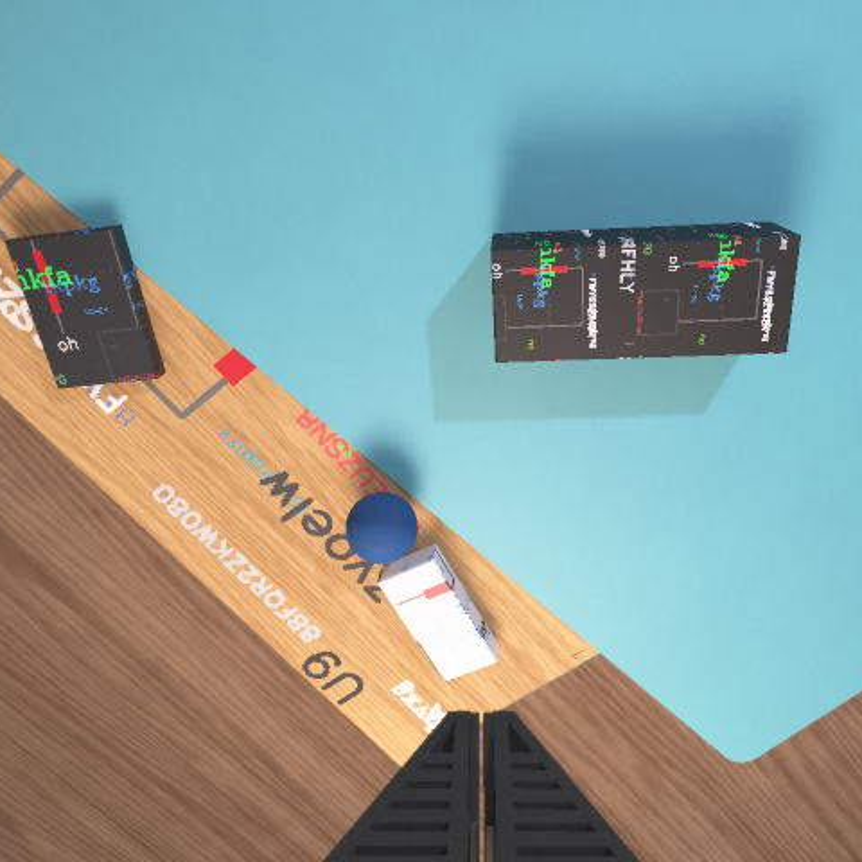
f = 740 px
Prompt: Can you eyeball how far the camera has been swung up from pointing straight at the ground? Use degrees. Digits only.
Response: 24

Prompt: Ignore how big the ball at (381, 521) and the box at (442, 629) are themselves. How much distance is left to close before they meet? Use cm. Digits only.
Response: 1.1

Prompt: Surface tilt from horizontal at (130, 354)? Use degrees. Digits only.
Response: 0

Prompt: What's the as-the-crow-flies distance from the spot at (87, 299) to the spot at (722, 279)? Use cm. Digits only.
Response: 26.1

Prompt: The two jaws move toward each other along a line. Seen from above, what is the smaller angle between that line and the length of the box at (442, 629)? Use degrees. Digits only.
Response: 63

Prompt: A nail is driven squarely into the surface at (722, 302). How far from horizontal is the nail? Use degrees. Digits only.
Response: 90

